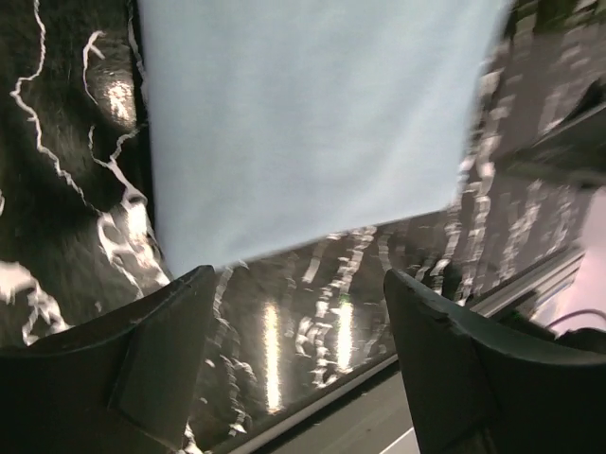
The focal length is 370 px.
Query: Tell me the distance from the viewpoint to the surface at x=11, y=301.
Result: 15.9 centimetres
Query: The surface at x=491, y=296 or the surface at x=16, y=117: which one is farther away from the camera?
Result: the surface at x=491, y=296
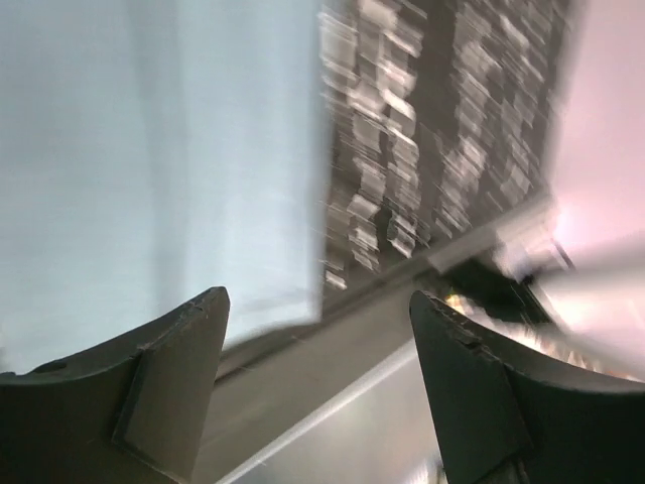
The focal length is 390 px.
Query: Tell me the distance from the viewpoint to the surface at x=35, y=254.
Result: 23.5 centimetres
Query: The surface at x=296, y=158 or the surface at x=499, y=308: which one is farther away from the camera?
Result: the surface at x=499, y=308
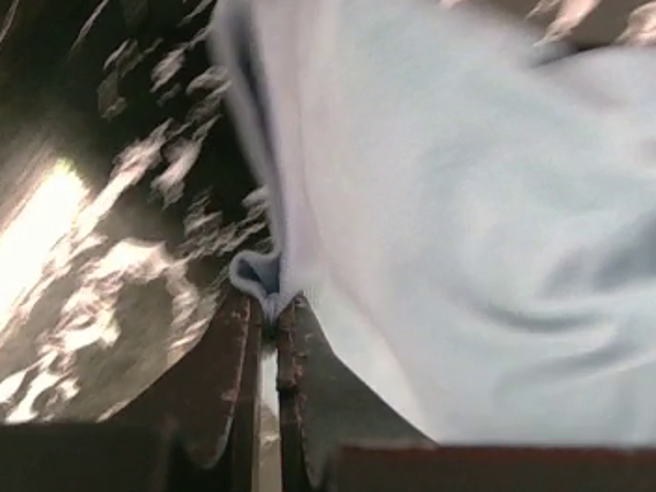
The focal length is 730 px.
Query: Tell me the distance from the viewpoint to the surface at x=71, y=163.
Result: 25.5 centimetres
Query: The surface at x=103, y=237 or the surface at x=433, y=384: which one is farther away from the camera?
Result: the surface at x=433, y=384
